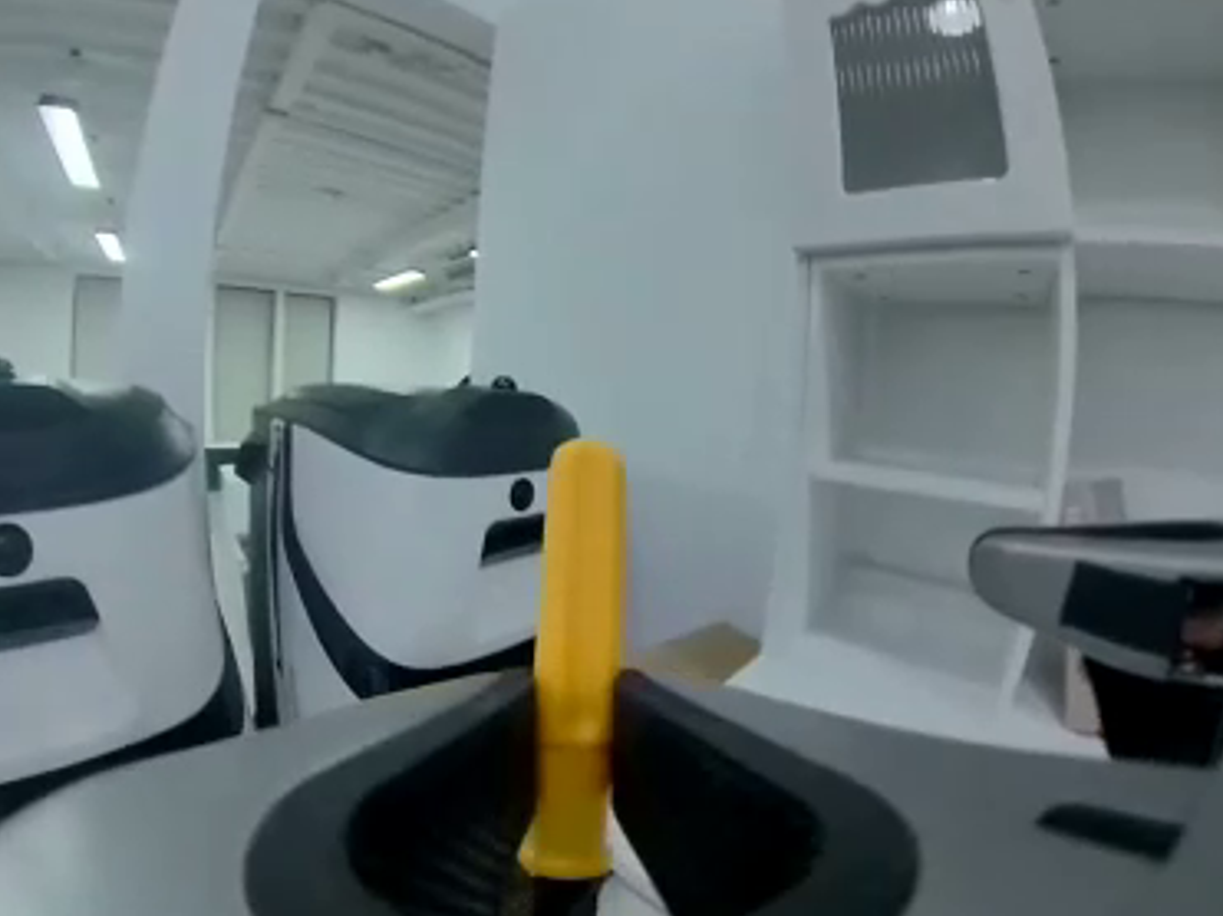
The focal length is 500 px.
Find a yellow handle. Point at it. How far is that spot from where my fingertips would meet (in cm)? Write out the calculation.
Where the fingertips would meet: pixel (605, 655), depth ≈ 11.0 cm
Yellow handle: pixel (585, 512), depth ≈ 11.3 cm
Forward = object depth - fingertip depth = 11.3 - 11.0 = 0.3 cm
Right of the fingertips ≈ -0.5 cm
Down from the fingertips ≈ -3.4 cm
Distance = √(forward² + right² + down²) = √(0.3² + (-0.5)² + (-3.4)²) = 3.4 cm
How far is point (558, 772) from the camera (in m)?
0.098
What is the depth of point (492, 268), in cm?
153.3
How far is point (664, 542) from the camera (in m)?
1.042
